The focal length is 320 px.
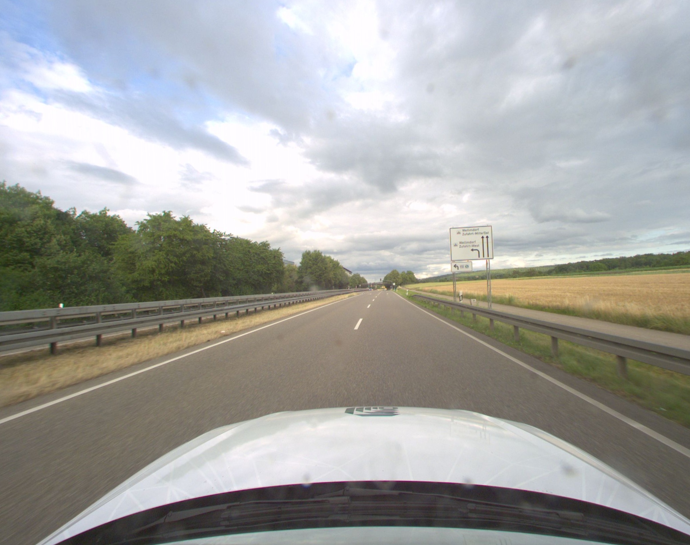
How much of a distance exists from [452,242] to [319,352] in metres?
14.0

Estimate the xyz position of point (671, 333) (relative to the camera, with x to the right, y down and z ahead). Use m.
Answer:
(13.66, 2.52, 12.51)

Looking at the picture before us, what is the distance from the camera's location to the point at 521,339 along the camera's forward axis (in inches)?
338

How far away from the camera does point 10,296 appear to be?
20.5 m

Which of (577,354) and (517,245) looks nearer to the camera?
(577,354)

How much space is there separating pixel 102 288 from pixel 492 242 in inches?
1117

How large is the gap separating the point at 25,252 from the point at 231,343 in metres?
34.8

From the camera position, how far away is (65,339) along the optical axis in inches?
330

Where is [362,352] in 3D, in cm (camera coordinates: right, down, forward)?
(43, 179, 727)

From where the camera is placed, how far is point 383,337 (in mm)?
9457

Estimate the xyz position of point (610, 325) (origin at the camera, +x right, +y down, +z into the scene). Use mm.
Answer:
(13520, 2641, 15442)

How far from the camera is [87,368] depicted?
21.4 feet

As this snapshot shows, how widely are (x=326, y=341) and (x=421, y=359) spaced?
126 inches

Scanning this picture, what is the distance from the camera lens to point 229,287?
152ft

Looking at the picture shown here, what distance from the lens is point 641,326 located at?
14.4 metres

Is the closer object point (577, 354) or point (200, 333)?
point (577, 354)

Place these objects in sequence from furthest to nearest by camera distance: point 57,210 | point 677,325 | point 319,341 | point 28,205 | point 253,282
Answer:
point 253,282 > point 57,210 > point 28,205 > point 677,325 > point 319,341

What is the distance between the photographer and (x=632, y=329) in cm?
1410

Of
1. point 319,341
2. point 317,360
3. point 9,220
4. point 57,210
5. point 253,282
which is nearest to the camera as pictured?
point 317,360

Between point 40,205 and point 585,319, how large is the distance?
1963 inches

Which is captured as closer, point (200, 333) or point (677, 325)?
point (200, 333)

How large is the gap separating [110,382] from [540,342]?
9.45m

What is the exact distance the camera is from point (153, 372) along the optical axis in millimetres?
6048
